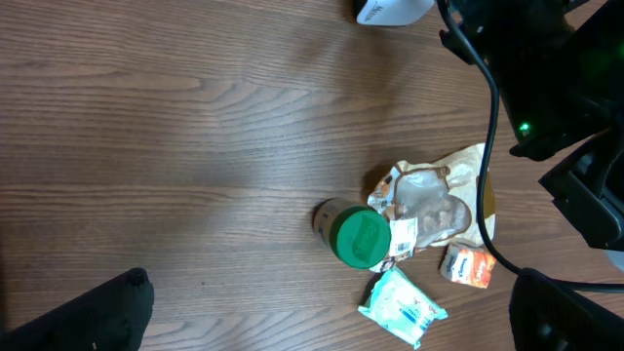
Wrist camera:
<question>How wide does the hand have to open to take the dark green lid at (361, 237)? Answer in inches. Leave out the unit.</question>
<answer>2.6</answer>
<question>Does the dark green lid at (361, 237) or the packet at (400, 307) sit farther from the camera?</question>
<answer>packet</answer>
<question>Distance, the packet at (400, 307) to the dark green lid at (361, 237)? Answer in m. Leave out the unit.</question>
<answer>0.166</answer>
